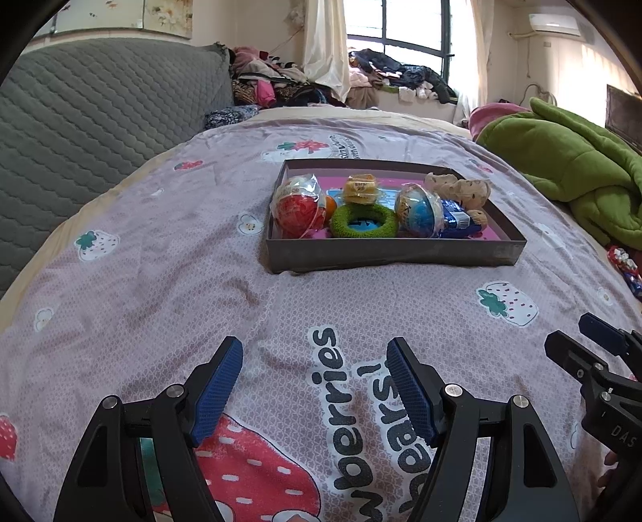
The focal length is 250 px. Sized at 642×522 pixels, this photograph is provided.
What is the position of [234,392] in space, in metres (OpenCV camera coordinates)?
(-0.051, 0.072, 0.135)

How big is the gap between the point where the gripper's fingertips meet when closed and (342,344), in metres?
0.042

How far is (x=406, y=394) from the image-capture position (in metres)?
0.088

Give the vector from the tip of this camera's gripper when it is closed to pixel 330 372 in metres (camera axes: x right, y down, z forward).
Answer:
(0.008, 0.027, 0.019)

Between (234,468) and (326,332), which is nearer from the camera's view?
(234,468)

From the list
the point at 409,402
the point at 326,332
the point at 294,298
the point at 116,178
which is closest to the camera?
the point at 409,402

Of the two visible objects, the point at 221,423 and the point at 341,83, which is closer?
the point at 221,423

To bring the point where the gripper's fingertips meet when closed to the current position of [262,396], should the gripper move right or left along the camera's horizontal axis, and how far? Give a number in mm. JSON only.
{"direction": "left", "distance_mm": 33}

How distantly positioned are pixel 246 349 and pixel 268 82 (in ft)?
6.287

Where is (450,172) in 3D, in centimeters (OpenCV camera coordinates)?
(24.3, -18.8, 37.7)

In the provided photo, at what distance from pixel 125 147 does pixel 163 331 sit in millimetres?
726

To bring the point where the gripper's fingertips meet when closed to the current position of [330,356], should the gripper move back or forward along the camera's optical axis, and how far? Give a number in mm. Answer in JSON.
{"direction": "forward", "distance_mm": 28}

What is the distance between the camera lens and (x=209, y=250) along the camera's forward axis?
23.4cm

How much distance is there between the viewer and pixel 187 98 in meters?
0.797

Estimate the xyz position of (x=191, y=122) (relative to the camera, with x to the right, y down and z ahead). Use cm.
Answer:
(-57.1, -69.4, 86.3)

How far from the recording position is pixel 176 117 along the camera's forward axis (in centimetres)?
75.3

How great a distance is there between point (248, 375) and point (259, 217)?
0.192 meters

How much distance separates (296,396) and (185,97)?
4.032 feet

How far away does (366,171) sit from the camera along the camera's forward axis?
0.381 m

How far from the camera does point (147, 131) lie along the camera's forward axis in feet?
1.981

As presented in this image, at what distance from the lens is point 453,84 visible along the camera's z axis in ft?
6.711

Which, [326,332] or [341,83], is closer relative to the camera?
[326,332]

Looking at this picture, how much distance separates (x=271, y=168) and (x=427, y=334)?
376mm

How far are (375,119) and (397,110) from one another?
173.9 cm

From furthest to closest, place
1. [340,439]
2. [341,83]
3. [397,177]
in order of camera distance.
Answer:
[341,83], [397,177], [340,439]

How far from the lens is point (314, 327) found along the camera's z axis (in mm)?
177

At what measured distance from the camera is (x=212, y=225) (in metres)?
0.269
